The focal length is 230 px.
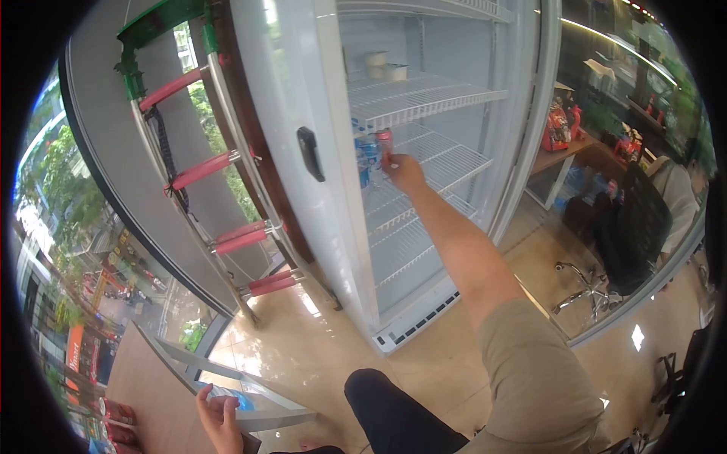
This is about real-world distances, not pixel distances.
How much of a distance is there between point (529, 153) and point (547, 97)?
0.609ft

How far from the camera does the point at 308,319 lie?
3.887 feet

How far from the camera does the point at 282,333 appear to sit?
3.782ft

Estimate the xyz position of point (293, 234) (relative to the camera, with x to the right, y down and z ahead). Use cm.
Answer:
(-37.4, 2.3, 112.4)

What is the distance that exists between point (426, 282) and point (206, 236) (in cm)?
89.2

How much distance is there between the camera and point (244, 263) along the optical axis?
1216mm

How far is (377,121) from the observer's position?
30.8 cm

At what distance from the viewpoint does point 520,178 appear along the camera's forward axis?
0.603m

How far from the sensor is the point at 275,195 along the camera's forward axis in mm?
960

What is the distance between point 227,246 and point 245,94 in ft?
1.858

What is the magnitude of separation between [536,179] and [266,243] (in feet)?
6.708

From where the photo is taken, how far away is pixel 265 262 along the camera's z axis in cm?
124.1

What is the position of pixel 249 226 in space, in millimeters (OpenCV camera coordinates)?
(-458, -14, 810)

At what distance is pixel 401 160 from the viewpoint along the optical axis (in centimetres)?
53.8

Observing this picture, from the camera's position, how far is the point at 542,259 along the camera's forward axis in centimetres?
121.4

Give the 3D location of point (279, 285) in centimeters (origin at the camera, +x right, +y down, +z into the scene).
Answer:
(-40.8, 25.3, 98.7)

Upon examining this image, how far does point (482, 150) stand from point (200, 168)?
0.909m

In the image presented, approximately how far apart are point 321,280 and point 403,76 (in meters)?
1.013
